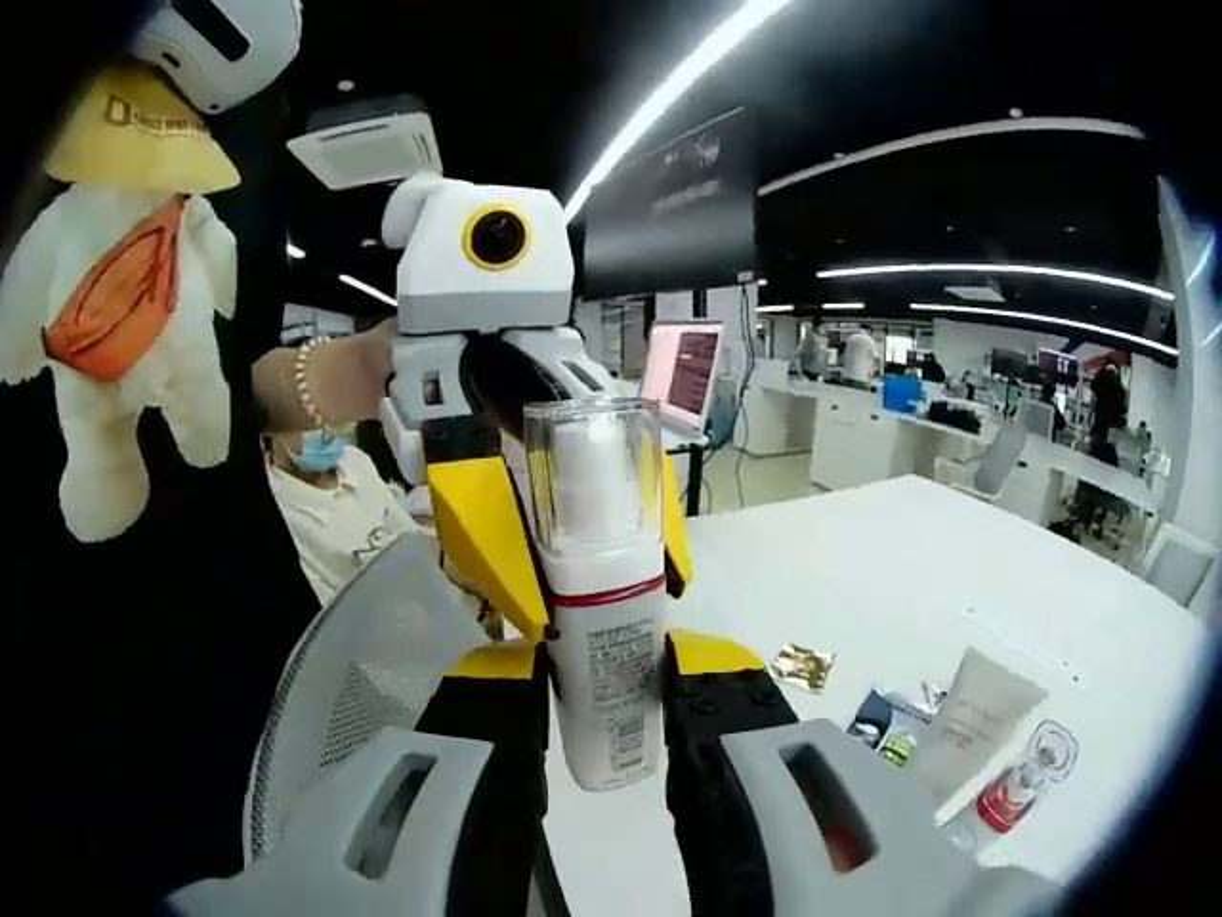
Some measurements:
Operator: For an observer way out past the white bottle @ [592, 449] and the gold packet @ [799, 667], facing the camera, which would be the background object, the gold packet @ [799, 667] or the white bottle @ [592, 449]?
Robot: the white bottle
Operator: From which side should air be blown at the gold packet @ [799, 667] to move it toward the photo's middle, right or left?
Robot: right
Operator: Would a block dropped immediately to the image-right of the gold packet @ [799, 667] crowd the space between the gold packet @ [799, 667] and the white bottle @ [592, 449]?
Robot: no
Operator: Suppose someone stood far beyond both objects, looking straight back toward the camera. Which would be nearer to them, the white bottle @ [592, 449] or the gold packet @ [799, 667]?
Robot: the gold packet
Operator: Treated as a south-up map, would the white bottle @ [592, 449] lie to the north of the gold packet @ [799, 667]?
Robot: no
